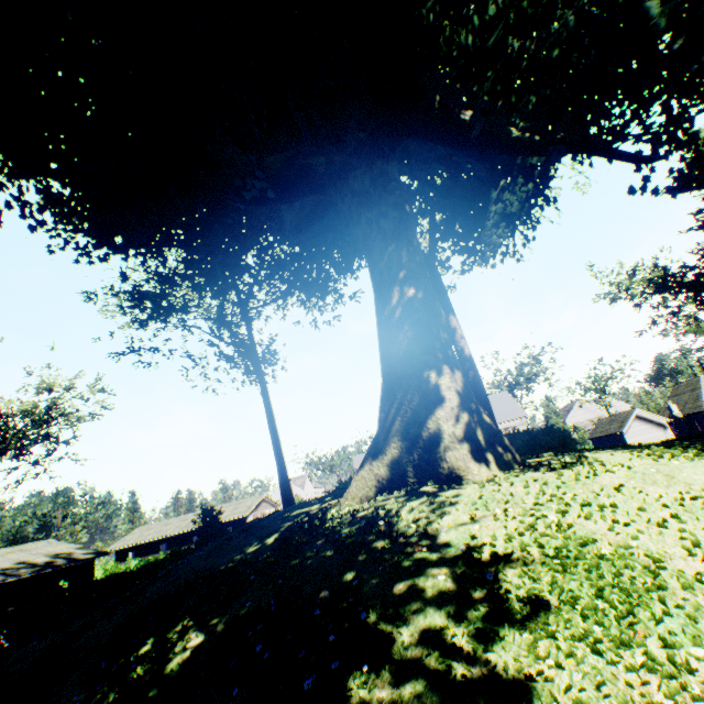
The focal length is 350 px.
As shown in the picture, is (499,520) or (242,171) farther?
(242,171)

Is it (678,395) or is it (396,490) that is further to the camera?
(678,395)

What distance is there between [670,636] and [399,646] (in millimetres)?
2540

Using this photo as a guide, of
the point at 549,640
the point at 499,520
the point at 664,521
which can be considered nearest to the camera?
the point at 549,640

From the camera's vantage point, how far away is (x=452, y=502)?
6715 millimetres

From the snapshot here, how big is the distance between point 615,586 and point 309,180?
12356mm

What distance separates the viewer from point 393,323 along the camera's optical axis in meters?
9.34

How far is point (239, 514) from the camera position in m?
46.5

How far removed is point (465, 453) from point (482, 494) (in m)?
1.30

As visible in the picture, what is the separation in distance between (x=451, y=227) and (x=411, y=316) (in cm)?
764

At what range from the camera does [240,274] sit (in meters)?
20.5

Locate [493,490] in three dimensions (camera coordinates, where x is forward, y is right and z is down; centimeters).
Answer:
(673, 270, 264)

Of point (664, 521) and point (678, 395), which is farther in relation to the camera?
point (678, 395)

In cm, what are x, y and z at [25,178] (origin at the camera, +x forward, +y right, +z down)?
(1081, -1002, -532)

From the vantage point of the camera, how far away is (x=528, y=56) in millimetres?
9734

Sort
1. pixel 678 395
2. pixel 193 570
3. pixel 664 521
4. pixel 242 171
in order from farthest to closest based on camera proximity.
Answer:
pixel 678 395 → pixel 242 171 → pixel 193 570 → pixel 664 521

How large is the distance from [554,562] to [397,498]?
12.5 ft

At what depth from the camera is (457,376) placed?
8938 millimetres

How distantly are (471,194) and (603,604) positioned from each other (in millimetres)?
14220

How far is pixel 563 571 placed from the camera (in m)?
4.05

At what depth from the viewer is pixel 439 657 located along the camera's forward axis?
360 cm

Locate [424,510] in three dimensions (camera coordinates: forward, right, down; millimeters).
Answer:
(6574, 1346, 2969)

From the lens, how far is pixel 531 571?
4.21 meters
